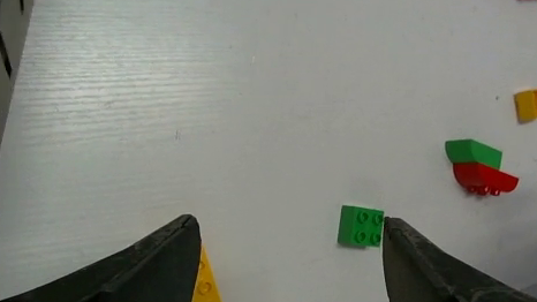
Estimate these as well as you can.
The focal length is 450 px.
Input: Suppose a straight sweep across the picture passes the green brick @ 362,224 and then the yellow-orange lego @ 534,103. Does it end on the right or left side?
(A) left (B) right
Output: (B) right
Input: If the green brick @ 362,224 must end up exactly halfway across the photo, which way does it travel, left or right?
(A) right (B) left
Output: (B) left
